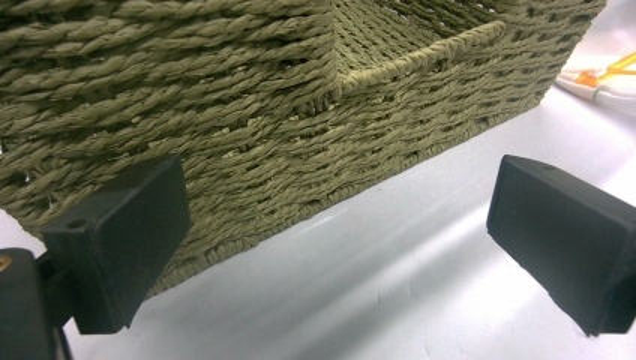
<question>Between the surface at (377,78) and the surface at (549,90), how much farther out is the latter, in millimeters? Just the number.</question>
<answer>112</answer>
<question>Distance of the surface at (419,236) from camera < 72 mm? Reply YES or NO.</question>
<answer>NO.</answer>
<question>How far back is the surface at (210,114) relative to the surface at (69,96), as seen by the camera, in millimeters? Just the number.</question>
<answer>21</answer>
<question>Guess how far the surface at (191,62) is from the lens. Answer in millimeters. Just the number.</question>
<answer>77</answer>
